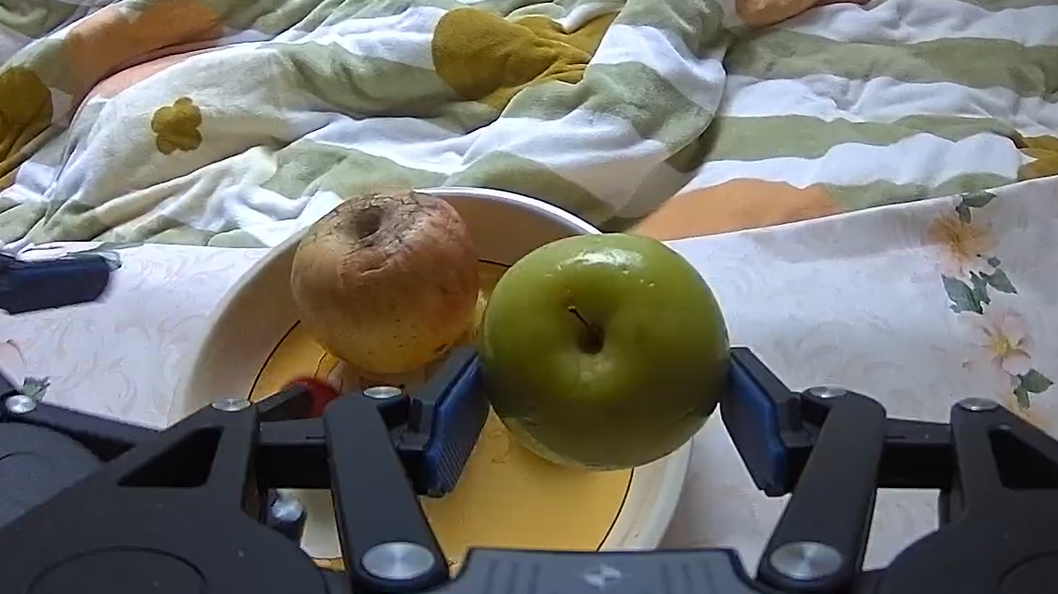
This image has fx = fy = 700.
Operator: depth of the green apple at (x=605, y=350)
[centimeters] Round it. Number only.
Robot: 11
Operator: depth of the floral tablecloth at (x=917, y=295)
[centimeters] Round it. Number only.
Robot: 28
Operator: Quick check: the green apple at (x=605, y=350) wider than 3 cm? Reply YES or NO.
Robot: YES.
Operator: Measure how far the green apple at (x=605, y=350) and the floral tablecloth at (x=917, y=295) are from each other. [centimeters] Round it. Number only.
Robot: 21
